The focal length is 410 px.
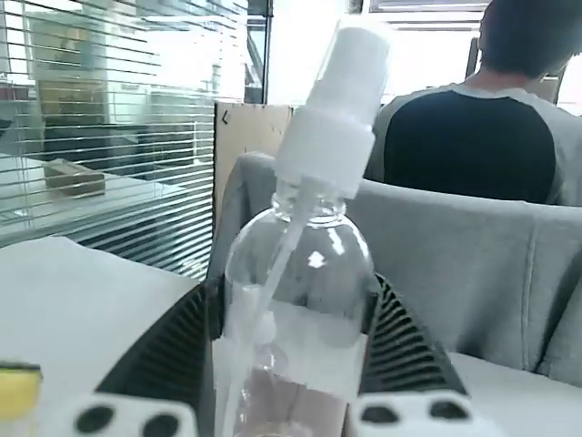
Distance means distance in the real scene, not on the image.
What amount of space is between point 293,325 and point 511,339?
1.450 ft

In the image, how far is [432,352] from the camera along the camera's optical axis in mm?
93

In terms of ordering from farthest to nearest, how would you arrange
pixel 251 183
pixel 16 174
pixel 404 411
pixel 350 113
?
pixel 16 174 → pixel 251 183 → pixel 350 113 → pixel 404 411

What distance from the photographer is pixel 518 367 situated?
46.5 centimetres

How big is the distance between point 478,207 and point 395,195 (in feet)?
0.29

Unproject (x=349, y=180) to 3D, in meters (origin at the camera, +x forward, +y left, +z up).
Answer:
(0.112, -0.014, 0.010)

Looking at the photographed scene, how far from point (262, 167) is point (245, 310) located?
41.9 centimetres

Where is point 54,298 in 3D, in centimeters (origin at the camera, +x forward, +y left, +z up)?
(51.4, 30.6, -9.9)

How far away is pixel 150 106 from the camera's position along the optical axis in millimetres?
1039

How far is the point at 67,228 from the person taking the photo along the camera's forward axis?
0.87 m

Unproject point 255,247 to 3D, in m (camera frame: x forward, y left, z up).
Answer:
(0.120, 0.013, -0.008)

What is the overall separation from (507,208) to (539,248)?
5.1 centimetres

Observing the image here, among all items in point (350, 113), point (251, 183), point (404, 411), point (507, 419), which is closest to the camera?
point (404, 411)

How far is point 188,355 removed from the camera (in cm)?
9.4

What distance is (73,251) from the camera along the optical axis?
25.29 inches

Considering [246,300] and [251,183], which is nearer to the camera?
[246,300]

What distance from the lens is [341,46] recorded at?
4.33 inches

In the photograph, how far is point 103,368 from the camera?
404 millimetres

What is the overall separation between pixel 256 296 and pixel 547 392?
0.44 metres

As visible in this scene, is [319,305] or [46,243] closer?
[319,305]

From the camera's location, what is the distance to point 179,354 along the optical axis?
0.09 m

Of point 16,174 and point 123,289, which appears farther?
point 16,174

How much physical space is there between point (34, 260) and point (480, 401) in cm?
61.0
